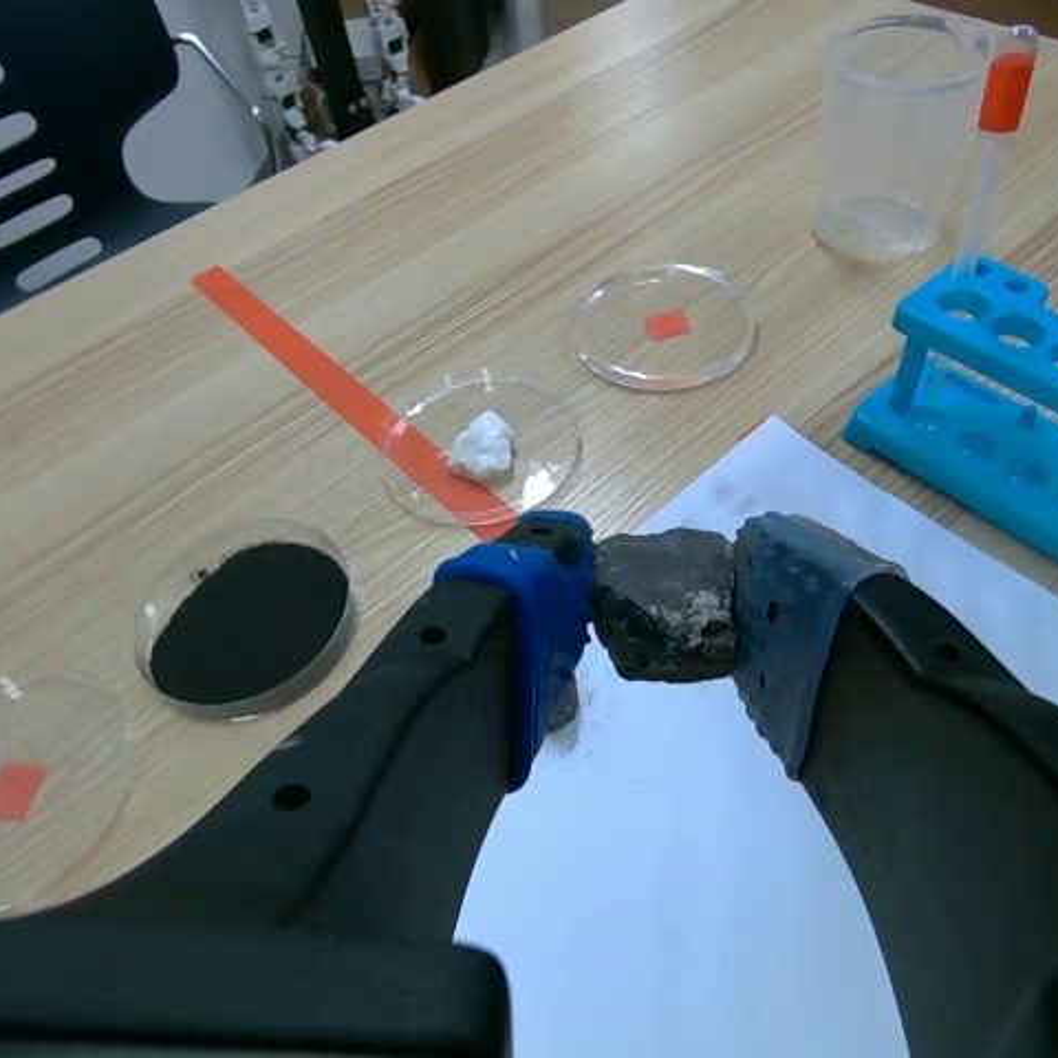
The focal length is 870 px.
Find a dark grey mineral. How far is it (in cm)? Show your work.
Location: (662, 607)
Edges: (661, 534), (666, 682)
Size in the image = √((666 − 661)² + (682 − 534)²) = 148 px
True size ≈ 2.4 cm
Depth = focal length × true size ÷ size in the image = 870 × 2.4 ÷ 148 = 14.1 cm
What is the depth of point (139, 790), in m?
0.311
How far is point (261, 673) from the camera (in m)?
0.331
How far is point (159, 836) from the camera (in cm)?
30.0
